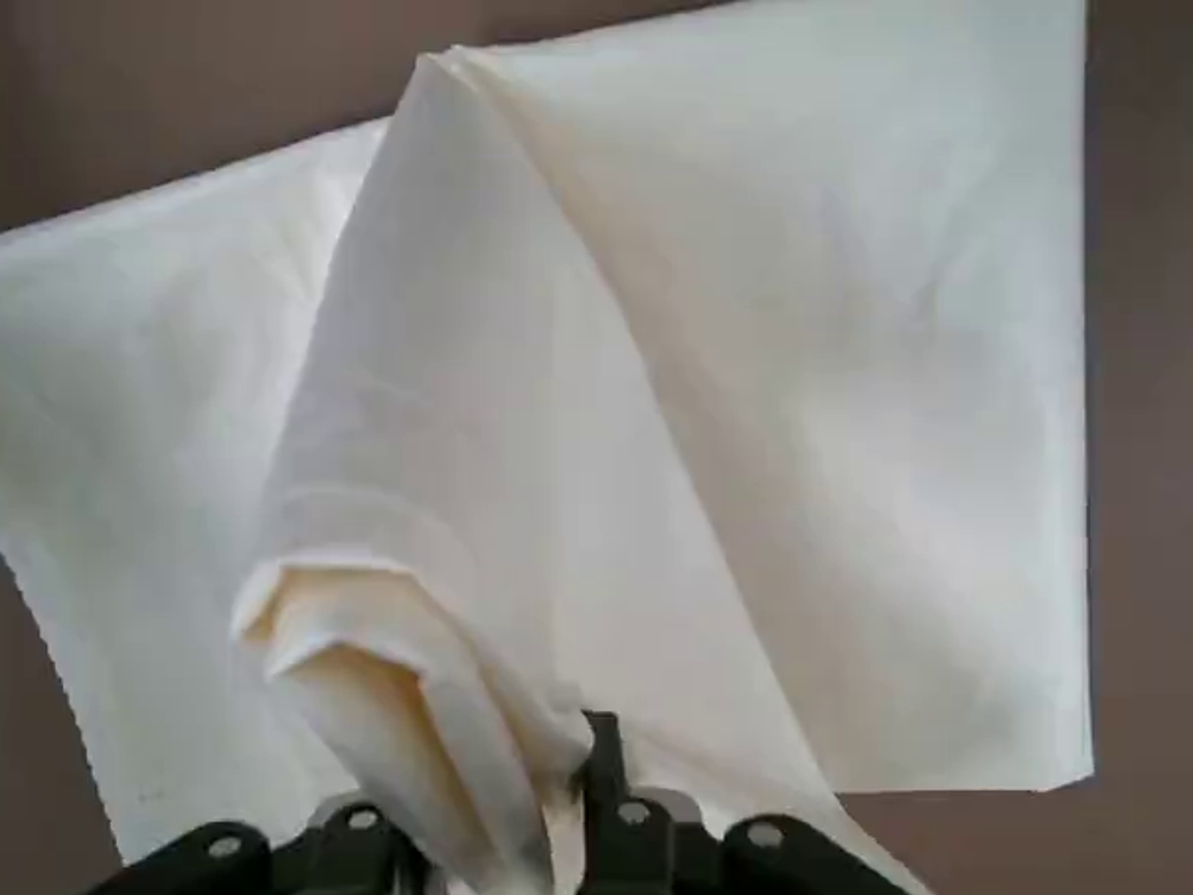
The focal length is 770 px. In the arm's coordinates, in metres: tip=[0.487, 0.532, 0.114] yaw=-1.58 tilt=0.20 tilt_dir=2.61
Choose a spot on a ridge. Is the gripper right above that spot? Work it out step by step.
Ridge: pixel (423, 595)
Going straight down, the gripper lands at: (521, 745)
Offset right in the picture ≈ -0.009 m
Offset up in the picture ≈ 0.047 m
Picture right, in the arm's axes = (cos(yaw), sin(yaw)) = (cos(-1.58), sin(-1.58)) = (-0.009, -1.000)
Picture up, in the arm's axes = (-sin(yaw), cos(yaw)) = (1.000, -0.009)
Move = offset right × picture right + offset up × picture up = -0.009 × (-0.009, -1.000) + 0.047 × (1.000, -0.009) = (0.047, 0.009) m
Goal = tip + move = (0.487, 0.532) + (0.047, 0.009) = (0.534, 0.541) m
Length of the move = √(0.047² + 0.009²) = 0.048 m
Lined up (within 0.02 m)? 0.048 ≥ 0.02, so no
